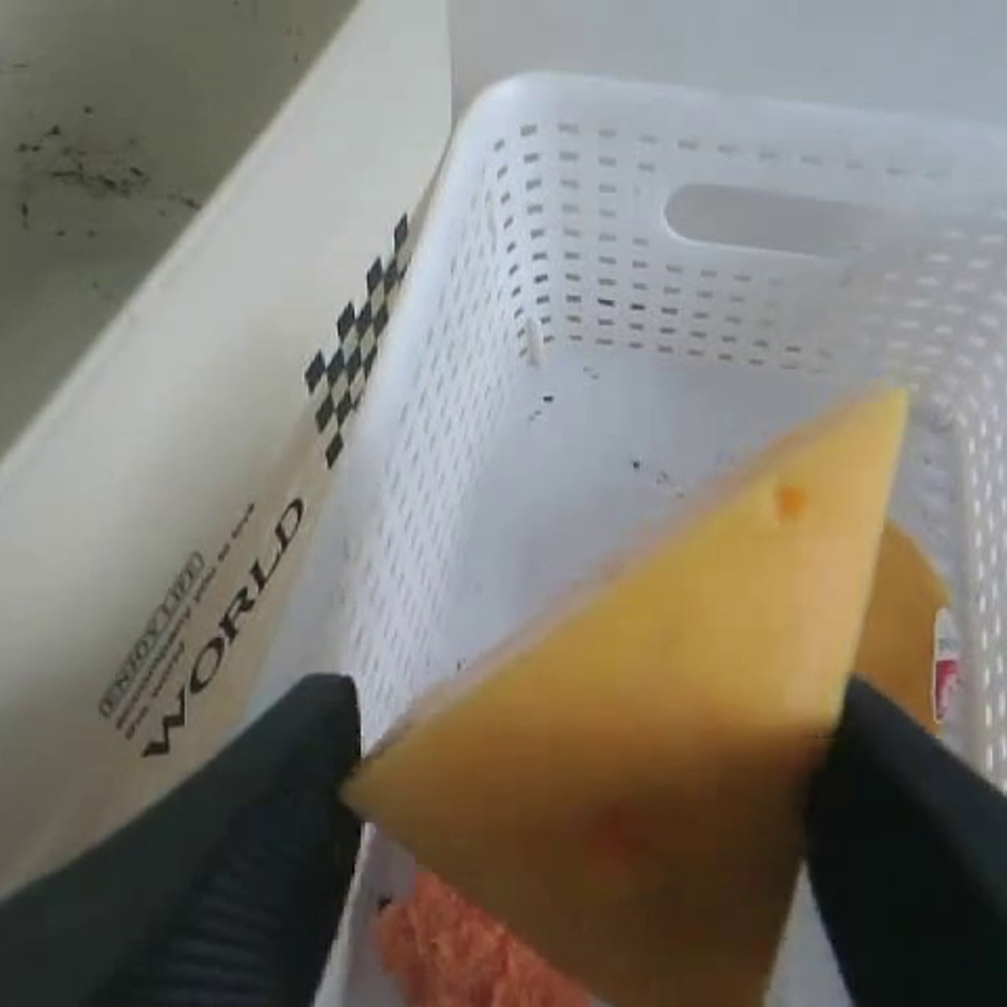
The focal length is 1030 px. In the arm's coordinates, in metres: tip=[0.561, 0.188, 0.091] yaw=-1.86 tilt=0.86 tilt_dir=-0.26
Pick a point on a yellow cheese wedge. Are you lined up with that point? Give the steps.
Yellow cheese wedge: pixel (668, 712)
Where the gripper would land if it went straight down: (592, 753)
Gap right in the image ≈ 0.007 m
Gap up in the image ≈ 0.000 m
Image right, in the arm's axes = (cos(yaw), sin(yaw)) = (cos(-1.86), sin(-1.86)) = (-0.285, -0.958)
Image up, in the arm's axes = (-sin(yaw), cos(yaw)) = (0.958, -0.285)
Move = gap right × image right + gap up × image up = 0.007 × (-0.285, -0.958) + 0.000 × (0.958, -0.285) = (-0.002, -0.007) m
Goal = tip + move = (0.561, 0.188) + (-0.002, -0.007) = (0.559, 0.181) m
Distance to move = √((-0.002)² + (-0.007)²) = 0.007 m
Lined up (within 0.02 m)? 0.007 < 0.02, so yes
